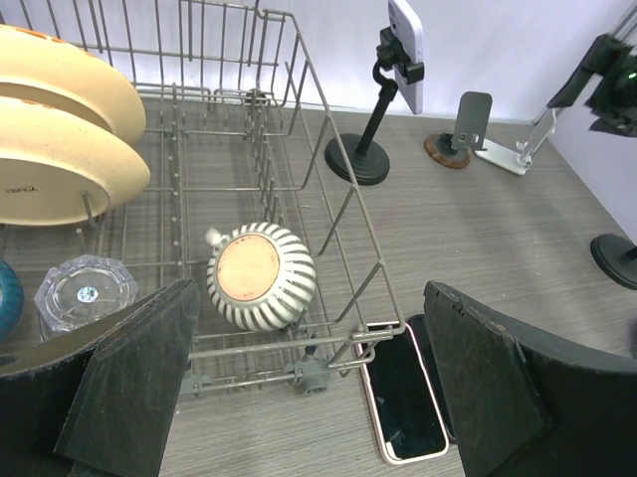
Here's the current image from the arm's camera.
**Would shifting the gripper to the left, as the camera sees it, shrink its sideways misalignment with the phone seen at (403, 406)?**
no

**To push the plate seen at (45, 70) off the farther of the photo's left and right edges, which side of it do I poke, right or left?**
left

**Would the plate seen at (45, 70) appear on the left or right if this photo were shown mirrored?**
right

